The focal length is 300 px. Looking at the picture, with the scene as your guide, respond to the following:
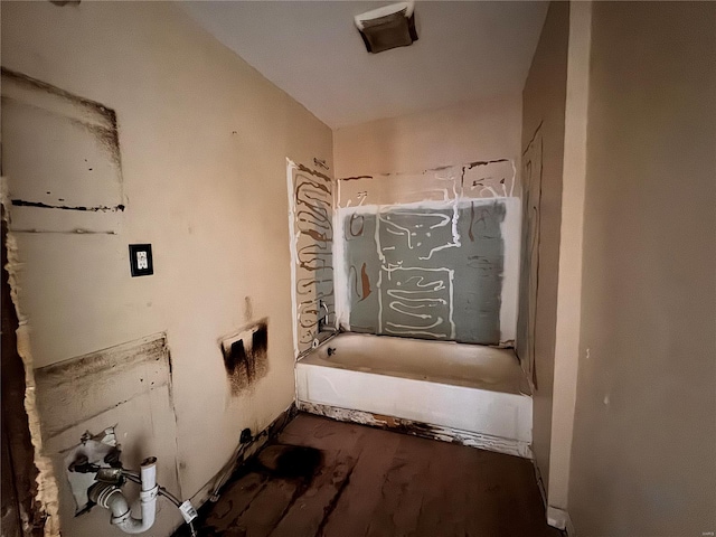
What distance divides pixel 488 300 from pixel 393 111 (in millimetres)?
1722

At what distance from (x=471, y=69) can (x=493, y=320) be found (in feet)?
5.91

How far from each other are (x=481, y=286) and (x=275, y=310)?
1624 mm

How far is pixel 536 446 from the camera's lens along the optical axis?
62.4 inches

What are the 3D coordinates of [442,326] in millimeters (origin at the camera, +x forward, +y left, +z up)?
(2561, -729, -497)

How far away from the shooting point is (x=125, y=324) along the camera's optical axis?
43.1 inches

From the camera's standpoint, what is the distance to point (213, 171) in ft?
4.80

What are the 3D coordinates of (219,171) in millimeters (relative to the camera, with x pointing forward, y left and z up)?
(1504, 700, 490)

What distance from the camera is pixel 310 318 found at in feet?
7.94

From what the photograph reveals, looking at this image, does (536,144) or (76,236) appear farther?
(536,144)

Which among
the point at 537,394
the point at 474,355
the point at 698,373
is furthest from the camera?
the point at 474,355

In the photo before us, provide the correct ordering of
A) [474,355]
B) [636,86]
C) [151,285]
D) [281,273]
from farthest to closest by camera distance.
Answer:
1. [474,355]
2. [281,273]
3. [151,285]
4. [636,86]

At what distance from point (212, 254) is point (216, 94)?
0.80 meters

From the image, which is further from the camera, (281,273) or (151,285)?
(281,273)

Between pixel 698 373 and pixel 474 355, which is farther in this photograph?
pixel 474 355

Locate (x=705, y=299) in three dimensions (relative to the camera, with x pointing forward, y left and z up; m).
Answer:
(0.57, -0.66, -0.06)

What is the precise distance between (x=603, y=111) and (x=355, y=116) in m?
1.89

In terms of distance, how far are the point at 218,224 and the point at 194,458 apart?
43.9 inches

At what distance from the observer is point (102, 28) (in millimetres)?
1028

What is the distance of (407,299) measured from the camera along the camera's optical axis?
104 inches

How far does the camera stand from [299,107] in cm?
221

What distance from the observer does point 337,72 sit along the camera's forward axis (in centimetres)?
185

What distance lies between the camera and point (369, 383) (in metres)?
2.00
